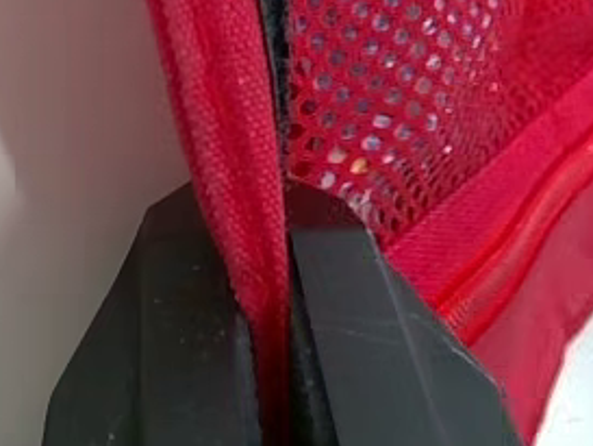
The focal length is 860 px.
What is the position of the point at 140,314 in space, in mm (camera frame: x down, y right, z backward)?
(7, -12, -66)

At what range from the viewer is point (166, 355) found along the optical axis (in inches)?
2.48

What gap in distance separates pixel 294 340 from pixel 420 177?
58mm

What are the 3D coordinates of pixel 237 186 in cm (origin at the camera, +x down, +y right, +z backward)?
(-0.3, -0.5, -7.0)

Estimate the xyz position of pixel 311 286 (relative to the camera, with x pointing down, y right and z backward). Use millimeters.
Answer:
(5, 1, -69)

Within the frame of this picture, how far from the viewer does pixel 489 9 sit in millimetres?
138

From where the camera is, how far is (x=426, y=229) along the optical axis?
0.123 meters

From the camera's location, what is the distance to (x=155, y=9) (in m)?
0.070

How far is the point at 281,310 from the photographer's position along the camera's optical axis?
0.071 m

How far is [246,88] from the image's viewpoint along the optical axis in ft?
0.229

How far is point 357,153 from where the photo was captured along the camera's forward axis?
4.28 inches

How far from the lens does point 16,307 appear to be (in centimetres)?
8.1

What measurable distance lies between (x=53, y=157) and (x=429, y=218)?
0.190ft

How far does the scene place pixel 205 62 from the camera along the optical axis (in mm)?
69

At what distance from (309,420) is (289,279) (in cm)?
1.2

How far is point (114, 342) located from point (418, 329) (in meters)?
0.023
